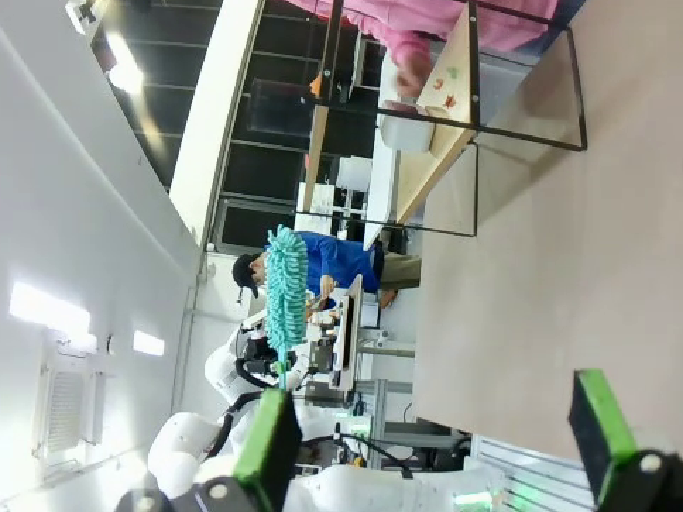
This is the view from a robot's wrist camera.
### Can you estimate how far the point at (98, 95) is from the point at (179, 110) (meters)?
Approximately 1.66 m

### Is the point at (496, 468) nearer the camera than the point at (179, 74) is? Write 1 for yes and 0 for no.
1

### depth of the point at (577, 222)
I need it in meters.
Approximately 0.55 m

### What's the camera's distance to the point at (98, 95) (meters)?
Approximately 2.80 m

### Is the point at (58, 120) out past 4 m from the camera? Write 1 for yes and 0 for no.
0

